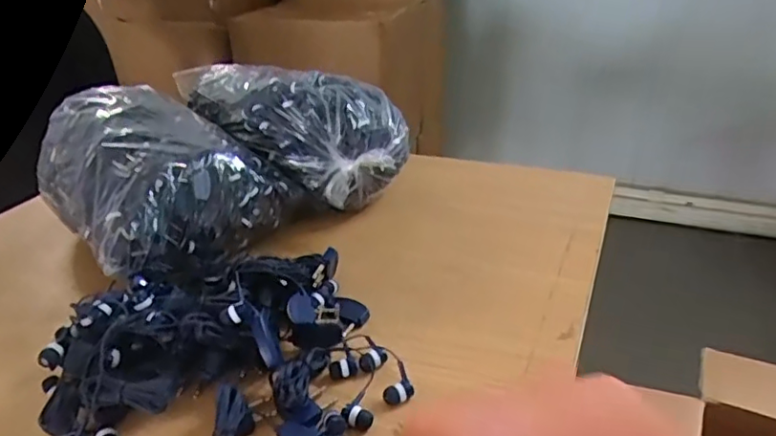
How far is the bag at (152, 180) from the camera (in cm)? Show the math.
Opposite edges: (39, 192), (302, 192)
Actual size ≈ 23.1 cm
Size in pixels = 302 − 39 = 263 px
Focal length ≈ 590 px
Depth = focal length × actual size / size in pixels = 590 × 23.1 / 263 = 51.8 cm
